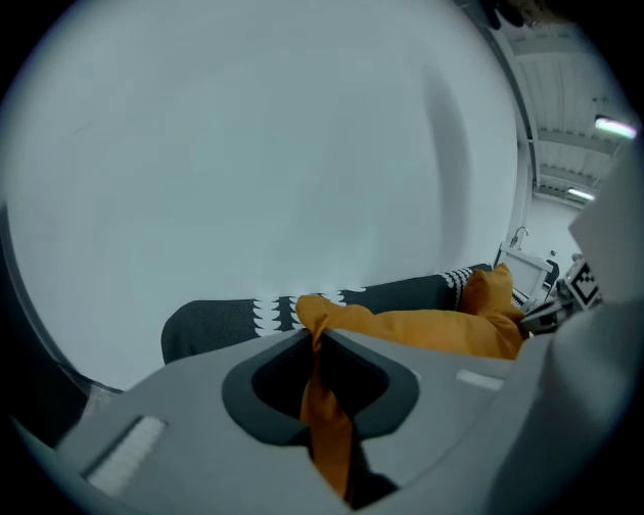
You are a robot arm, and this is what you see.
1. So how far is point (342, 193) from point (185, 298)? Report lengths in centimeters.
~36.4 centimeters
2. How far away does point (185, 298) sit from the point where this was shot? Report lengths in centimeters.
~23.2 centimeters
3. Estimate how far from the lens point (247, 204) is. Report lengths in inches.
~8.9 inches
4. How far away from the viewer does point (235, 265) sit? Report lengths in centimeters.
~25.1 centimeters
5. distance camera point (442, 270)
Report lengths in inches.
~19.7 inches
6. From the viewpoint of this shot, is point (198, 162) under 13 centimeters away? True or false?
false
